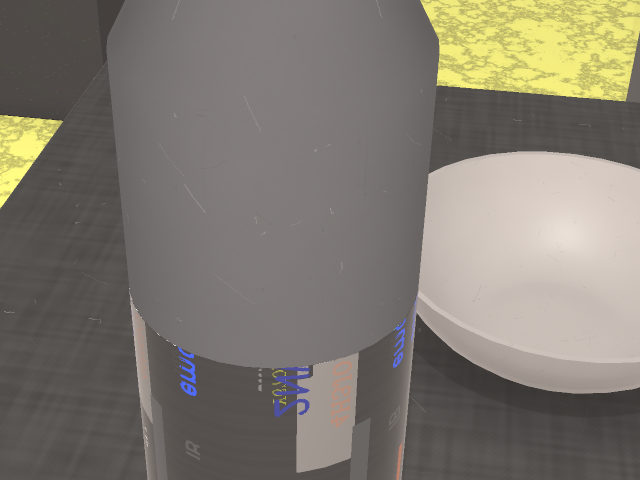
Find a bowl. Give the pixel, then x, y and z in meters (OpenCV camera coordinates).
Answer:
(536, 268), at (0.118, 0.015, 0.596)

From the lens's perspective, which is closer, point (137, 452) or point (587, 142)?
point (137, 452)

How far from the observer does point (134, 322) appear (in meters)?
0.327

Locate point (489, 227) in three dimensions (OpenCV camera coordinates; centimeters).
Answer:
(9.3, -0.7, 60.0)

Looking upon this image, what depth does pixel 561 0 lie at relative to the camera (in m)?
2.696

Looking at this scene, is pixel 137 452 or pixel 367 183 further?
pixel 137 452

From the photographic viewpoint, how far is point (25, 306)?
22.38 inches

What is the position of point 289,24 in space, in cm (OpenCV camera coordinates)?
(-0.7, -5.0, 25.3)

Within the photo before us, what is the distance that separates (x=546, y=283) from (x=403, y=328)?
285 mm

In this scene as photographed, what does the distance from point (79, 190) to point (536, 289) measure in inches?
10.95

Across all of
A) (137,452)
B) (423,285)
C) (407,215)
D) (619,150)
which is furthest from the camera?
(619,150)

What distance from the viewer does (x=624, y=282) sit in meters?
0.582

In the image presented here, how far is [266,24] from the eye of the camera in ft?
0.830

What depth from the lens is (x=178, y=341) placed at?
30.4cm

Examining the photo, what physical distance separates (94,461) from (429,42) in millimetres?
278

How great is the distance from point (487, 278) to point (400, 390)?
26.2cm

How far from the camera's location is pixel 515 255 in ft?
1.964

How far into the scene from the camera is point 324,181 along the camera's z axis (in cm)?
26.8
